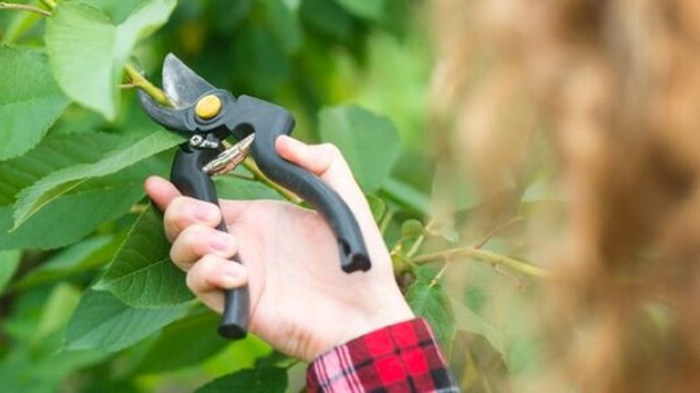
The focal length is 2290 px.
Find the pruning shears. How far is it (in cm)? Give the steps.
Position in the image: (218, 158)
Edges: (165, 57), (348, 272)
Size in pixels = √((348 - 165)² + (272 - 57)²) = 282 px
True size ≈ 17.9 cm
Depth = focal length · true size / size in pixels = 2290 · 17.9 / 282 = 145.4 cm
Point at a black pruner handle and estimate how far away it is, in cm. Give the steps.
Position in the image: (209, 193)
Edges: (186, 145), (242, 336)
Size in pixels = √((242 - 186)² + (336 - 145)²) = 199 px
True size ≈ 12.6 cm
Depth = focal length · true size / size in pixels = 2290 · 12.6 / 199 = 145.0 cm
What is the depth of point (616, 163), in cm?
121.3
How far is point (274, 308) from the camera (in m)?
1.470
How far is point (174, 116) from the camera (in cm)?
144.9
